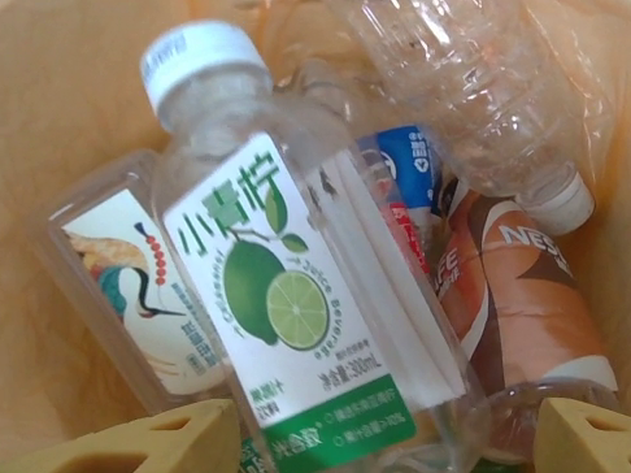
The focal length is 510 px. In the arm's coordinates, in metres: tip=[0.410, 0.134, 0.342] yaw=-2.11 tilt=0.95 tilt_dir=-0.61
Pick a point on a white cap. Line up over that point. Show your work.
White cap: pixel (194, 47)
Going straight down, the gripper lands at: (372, 449)
Error right in the picture ≈ -0.059 m
Error up in the picture ≈ 0.113 m
Picture right, in the arm's axes = (cos(yaw), sin(yaw)) = (cos(-2.11), sin(-2.11)) = (-0.513, -0.858)
Picture up, in the arm's axes = (-sin(yaw), cos(yaw)) = (0.858, -0.513)
Move = error right × picture right + error up × picture up = -0.059 × (-0.513, -0.858) + 0.113 × (0.858, -0.513) = (0.127, -0.007) m
Target = tip + move = (0.410, 0.134) + (0.127, -0.007) = (0.537, 0.127) m
Distance to move = √(0.127² + (-0.007)²) = 0.127 m
Lined up to begin with (within 0.02 m)? 0.127 ≥ 0.02, so no
